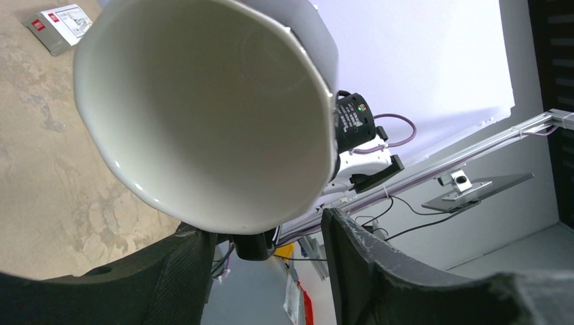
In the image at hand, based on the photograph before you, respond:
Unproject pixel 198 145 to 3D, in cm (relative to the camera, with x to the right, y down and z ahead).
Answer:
(-3.6, -0.8, 11.3)

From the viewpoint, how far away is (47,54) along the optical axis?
0.438 m

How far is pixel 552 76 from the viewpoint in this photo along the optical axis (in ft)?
7.048

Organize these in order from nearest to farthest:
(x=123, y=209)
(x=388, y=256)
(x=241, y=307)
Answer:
(x=388, y=256), (x=123, y=209), (x=241, y=307)

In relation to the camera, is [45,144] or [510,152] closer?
[45,144]

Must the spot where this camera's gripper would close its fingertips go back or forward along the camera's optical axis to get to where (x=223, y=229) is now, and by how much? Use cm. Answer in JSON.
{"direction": "back", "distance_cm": 4.5}

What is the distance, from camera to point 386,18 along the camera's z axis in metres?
0.762

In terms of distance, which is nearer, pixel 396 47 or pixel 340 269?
pixel 340 269

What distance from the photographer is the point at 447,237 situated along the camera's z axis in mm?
2785

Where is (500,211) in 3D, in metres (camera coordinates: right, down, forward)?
(1.973, 0.436, 2.715)

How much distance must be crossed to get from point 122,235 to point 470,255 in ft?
10.829

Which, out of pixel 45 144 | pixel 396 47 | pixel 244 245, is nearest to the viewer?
pixel 244 245

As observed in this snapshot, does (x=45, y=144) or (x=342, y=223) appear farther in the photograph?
(x=45, y=144)

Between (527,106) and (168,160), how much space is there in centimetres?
300.2

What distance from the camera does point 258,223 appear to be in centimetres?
10.1

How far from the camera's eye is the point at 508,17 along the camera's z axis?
207.9cm

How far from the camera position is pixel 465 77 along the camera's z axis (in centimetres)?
85.2

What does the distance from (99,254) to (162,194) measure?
35.2 cm

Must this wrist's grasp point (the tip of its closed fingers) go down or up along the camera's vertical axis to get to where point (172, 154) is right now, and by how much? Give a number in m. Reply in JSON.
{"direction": "up", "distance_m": 0.029}

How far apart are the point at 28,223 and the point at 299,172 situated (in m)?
0.356

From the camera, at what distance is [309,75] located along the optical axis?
2.89 inches

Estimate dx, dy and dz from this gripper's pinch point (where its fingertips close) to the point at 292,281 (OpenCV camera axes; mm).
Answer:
(10, 384, 877)

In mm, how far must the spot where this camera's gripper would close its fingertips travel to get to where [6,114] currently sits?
386

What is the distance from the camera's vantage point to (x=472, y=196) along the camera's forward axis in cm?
78.2

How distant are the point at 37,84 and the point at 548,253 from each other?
3.628 meters

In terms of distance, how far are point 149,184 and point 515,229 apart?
11.710 feet

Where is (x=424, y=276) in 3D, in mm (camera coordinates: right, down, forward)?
(29, 25, 64)
